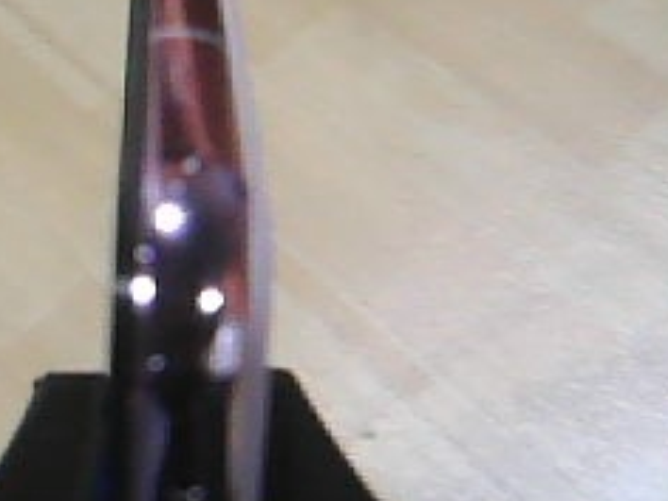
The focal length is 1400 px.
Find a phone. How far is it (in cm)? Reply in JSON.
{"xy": [216, 400], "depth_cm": 8.1}
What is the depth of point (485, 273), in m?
1.30
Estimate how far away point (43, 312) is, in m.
1.38
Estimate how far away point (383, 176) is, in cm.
139.2
